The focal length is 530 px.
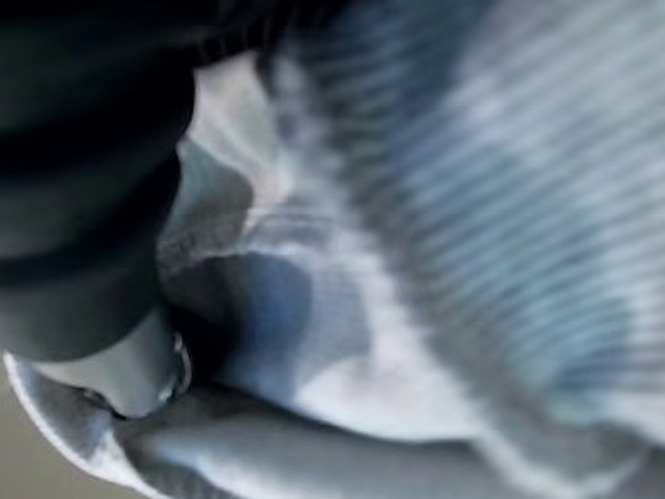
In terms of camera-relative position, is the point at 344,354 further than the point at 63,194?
Yes

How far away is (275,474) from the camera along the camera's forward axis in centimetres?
10.1

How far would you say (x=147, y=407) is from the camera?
0.330 feet

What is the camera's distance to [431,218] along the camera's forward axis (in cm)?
8.0

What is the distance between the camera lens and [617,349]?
0.077 meters

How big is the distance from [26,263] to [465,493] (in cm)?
8.1

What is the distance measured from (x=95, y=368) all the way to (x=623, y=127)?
0.295 feet

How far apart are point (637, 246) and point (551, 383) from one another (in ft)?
0.077

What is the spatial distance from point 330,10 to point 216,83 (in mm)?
21

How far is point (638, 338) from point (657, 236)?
0.014m

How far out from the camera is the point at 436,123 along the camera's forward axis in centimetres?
7.7

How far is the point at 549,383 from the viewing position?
83mm

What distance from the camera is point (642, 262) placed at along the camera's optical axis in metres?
0.073

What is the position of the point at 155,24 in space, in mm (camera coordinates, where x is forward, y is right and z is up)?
(64, -21, 26)

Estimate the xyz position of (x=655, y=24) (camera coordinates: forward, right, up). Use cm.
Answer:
(6.5, 3.4, 2.3)

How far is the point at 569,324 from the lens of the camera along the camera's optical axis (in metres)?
0.079

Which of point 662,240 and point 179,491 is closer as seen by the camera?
point 662,240

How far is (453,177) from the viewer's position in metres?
0.078

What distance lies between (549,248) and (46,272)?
2.76 inches

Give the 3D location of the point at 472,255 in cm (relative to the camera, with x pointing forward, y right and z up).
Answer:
(8.0, 2.0, -0.1)

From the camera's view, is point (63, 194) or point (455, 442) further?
point (455, 442)
